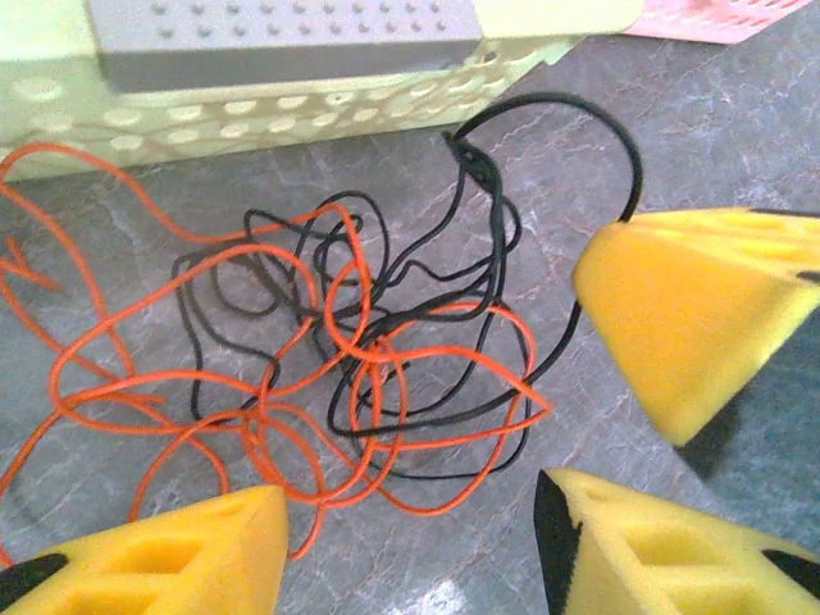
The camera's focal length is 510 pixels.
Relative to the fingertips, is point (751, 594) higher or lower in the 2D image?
lower
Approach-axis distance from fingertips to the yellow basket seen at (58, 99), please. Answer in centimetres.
4.6
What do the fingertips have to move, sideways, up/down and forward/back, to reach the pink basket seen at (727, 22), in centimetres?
right: 16.9 / up: 9.4 / forward: 24.3
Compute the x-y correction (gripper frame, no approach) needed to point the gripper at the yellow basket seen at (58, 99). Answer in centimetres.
left: 7.6 / up: 6.6
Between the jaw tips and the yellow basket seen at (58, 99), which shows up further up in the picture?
the yellow basket seen at (58, 99)
